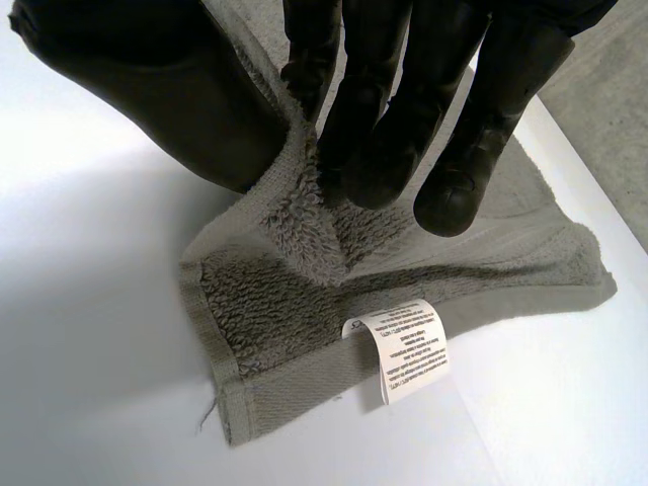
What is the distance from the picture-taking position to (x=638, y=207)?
0.566 m

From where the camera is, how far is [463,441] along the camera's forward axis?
179mm

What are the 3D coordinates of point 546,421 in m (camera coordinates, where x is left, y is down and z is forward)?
(-0.125, 0.101, 0.218)

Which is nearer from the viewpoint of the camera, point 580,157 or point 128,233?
point 128,233

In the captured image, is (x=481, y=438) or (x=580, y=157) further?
(x=580, y=157)

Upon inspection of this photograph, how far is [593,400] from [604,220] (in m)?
0.360

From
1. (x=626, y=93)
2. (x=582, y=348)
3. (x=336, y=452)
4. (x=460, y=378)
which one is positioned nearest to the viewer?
(x=336, y=452)

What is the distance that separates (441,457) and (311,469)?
62 millimetres

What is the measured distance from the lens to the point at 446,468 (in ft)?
0.548

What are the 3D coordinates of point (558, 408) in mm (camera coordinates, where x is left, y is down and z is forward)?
(-139, 98, 230)

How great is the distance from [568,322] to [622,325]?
0.350 ft

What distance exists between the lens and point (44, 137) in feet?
0.532

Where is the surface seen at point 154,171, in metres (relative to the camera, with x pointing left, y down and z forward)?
(0.072, -0.030, 0.174)

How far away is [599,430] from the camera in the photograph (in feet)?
0.800

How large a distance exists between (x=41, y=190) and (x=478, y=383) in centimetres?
21.6

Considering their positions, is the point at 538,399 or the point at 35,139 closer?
the point at 35,139

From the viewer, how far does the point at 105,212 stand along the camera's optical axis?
156mm

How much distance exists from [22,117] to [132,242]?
2.86 inches

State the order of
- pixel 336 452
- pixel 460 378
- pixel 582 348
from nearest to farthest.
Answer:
pixel 336 452, pixel 460 378, pixel 582 348

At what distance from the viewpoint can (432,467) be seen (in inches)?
6.47

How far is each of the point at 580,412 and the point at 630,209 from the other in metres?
0.466

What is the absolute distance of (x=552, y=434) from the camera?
21.5 centimetres

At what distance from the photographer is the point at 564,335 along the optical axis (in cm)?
27.5
